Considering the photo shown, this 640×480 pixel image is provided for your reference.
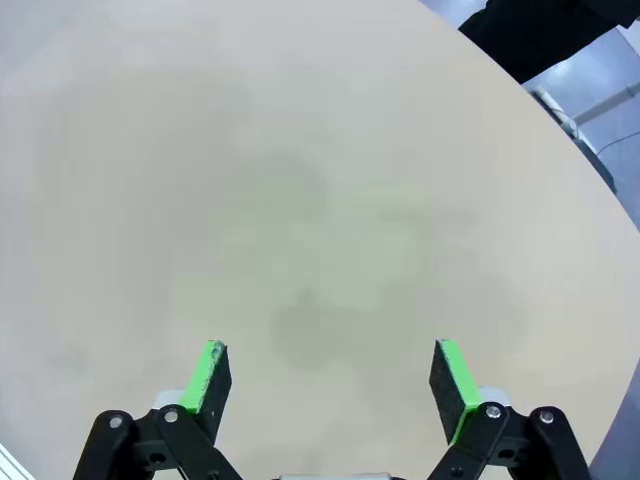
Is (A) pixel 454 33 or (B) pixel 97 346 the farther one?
(A) pixel 454 33

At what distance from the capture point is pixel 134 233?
24.9cm

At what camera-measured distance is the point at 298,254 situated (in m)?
0.268

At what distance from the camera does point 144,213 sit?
0.829 feet

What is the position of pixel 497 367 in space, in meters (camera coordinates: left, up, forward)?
(-0.156, -0.111, 0.283)

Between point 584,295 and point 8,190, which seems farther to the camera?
point 584,295

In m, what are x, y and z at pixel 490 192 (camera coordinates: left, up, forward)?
(-0.153, 0.043, 0.305)

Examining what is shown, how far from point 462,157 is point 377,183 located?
0.288 ft

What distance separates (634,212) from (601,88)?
33.44 inches

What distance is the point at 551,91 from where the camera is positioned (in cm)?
157.0

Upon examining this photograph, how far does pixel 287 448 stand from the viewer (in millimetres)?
246

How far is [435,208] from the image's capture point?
0.960 ft

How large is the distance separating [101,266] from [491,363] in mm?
327

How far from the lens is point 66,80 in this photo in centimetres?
25.3

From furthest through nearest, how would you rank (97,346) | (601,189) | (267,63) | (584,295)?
(601,189)
(584,295)
(267,63)
(97,346)

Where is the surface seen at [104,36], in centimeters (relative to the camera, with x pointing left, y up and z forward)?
(20.1, 19.1, 26.5)

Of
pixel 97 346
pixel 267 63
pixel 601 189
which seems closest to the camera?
pixel 97 346

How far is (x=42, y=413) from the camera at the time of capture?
21.3 centimetres

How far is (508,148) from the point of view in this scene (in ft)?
1.042

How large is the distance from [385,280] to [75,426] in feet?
0.908

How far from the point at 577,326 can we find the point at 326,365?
0.868ft

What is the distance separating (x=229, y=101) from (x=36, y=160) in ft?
0.577
